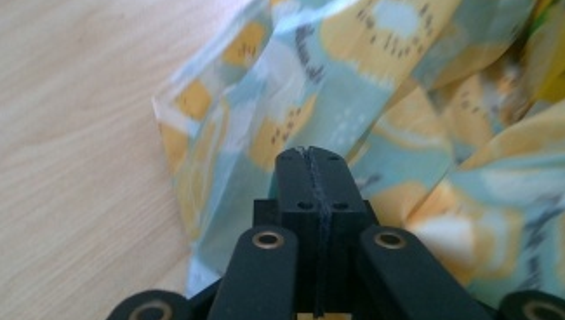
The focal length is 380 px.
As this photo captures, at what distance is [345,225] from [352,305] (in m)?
0.018

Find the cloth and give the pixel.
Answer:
(350,54)

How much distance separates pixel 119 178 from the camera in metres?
0.167

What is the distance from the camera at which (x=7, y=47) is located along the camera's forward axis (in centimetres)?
22.4

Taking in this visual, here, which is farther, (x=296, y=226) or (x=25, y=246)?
(x=25, y=246)

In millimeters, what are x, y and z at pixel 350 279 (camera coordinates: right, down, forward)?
(15, 26, 82)

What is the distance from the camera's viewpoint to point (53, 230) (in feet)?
0.510

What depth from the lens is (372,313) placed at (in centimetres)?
7.3

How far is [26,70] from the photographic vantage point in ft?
0.693

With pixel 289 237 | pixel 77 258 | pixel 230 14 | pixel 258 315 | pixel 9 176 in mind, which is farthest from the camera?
pixel 230 14

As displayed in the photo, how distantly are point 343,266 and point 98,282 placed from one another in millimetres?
106

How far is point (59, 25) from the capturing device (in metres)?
0.231

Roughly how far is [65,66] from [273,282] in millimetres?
205

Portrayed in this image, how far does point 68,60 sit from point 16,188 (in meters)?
0.084

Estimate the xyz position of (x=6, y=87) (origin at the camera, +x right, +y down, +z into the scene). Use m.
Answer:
(-0.156, -0.041, 0.205)

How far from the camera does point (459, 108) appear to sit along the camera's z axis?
0.164 m

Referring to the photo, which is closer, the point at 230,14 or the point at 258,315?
the point at 258,315

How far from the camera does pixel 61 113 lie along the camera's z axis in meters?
0.191
